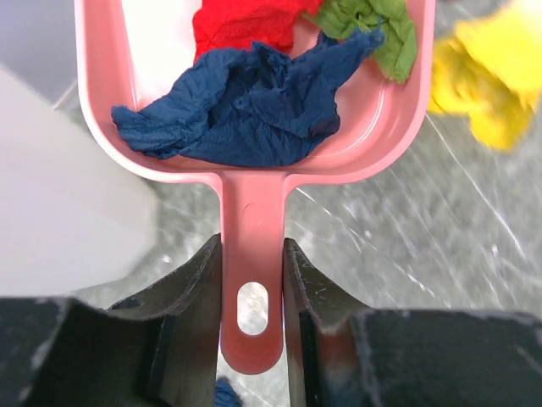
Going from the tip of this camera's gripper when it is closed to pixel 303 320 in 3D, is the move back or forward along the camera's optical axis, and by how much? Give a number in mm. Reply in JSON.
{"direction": "back", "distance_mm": 86}

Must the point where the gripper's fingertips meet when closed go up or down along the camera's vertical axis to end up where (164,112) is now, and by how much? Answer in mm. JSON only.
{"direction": "up", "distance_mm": 57}

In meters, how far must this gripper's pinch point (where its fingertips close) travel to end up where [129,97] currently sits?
0.09

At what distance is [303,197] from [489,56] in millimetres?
238

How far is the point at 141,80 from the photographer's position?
15.3 centimetres

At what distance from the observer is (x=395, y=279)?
387mm

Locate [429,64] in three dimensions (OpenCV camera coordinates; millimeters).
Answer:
(63, -55, 129)

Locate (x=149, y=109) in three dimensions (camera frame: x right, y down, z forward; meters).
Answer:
(-0.051, -0.041, 0.140)

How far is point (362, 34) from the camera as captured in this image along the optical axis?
0.13 meters

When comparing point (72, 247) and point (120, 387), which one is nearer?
point (120, 387)

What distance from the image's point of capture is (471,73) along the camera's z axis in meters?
0.37

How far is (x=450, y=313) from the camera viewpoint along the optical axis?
3.4 centimetres

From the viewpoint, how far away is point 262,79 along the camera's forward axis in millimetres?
140

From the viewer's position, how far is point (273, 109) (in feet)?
0.45

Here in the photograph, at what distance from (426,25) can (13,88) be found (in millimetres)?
265

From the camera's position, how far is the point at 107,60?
141 millimetres

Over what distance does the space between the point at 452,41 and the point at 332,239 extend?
25.1 cm

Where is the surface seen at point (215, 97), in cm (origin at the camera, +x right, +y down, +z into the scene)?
(-2.2, -4.4, 13.5)

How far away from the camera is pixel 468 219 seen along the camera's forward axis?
1.271ft

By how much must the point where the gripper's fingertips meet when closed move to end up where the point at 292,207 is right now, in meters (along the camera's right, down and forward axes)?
(0.035, -0.016, 0.272)

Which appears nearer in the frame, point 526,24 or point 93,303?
point 526,24

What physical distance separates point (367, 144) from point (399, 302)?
0.29m

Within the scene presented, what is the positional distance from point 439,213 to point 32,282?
0.42 meters

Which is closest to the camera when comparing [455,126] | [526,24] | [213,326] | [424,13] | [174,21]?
[213,326]

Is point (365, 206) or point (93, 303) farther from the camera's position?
point (93, 303)

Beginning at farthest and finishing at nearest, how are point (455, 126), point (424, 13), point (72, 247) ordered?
point (455, 126) > point (72, 247) > point (424, 13)

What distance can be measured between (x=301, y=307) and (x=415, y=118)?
0.308 ft
